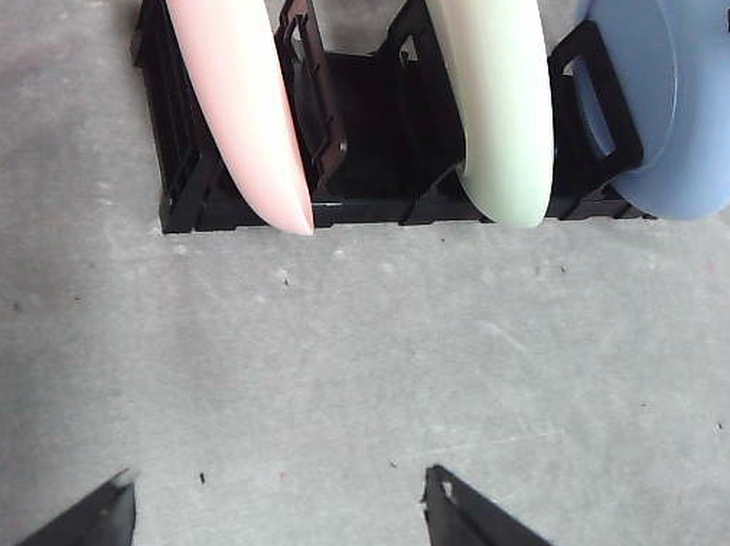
The approach-axis offset between the TCP and the rack at (365, 130) is 334mm.
The hand-frame displacement from the fingertips to the pink plate at (235, 101) is 19mm left, 66mm up and 165mm forward.
The horizontal and vertical correction to target the rack at (365, 130) is 52mm right and 46mm up.
